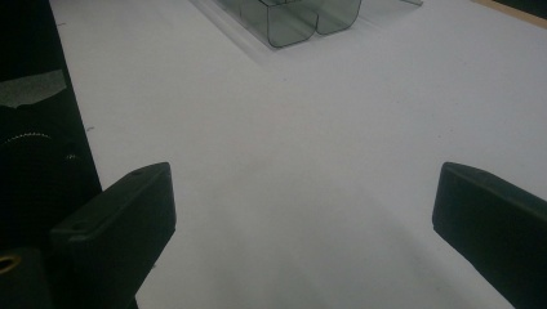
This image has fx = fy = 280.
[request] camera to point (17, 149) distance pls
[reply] 7.4 inches
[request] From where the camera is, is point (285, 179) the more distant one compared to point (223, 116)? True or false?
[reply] False
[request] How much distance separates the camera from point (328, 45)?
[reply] 11.9 inches
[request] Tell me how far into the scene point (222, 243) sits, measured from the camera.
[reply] 6.0 inches
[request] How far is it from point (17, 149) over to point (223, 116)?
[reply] 5.5 inches
